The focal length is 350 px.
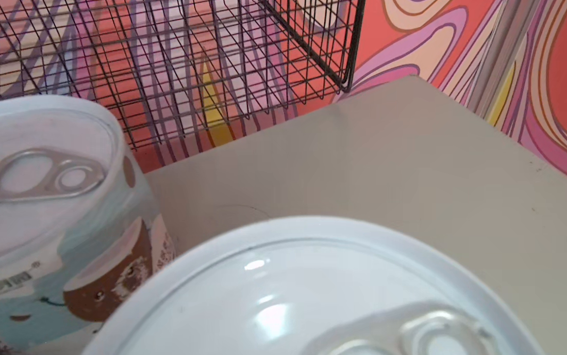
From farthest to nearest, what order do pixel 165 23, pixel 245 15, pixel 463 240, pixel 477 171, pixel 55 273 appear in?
pixel 245 15 → pixel 165 23 → pixel 477 171 → pixel 463 240 → pixel 55 273

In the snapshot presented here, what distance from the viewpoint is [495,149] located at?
204 mm

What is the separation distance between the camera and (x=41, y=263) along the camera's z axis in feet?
0.318

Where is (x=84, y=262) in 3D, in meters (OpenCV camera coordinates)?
(-0.059, 0.024, 0.106)

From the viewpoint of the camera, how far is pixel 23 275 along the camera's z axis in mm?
95

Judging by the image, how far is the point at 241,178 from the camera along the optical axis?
197 millimetres

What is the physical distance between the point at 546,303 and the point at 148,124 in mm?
382

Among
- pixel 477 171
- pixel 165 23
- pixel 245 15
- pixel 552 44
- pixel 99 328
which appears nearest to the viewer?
pixel 99 328

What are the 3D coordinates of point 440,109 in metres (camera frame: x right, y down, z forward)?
(0.109, -0.043, 0.235)

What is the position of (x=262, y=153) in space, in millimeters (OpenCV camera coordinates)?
(-11, -12, 211)

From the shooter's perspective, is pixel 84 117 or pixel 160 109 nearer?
pixel 84 117

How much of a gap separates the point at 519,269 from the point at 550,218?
4.0 centimetres

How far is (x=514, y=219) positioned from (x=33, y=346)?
0.682 feet

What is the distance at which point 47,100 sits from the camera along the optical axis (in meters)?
0.139

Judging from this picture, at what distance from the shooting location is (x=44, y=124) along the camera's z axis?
0.130m

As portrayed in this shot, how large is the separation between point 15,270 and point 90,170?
0.033 metres

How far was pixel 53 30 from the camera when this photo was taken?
31.8cm

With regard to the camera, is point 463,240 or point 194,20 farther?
point 194,20

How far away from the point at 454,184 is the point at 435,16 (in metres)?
0.383

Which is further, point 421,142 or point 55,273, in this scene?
point 421,142

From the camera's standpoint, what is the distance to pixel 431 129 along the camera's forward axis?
0.220 m

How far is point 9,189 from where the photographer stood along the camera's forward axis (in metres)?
0.109

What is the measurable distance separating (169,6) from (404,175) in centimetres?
27.3
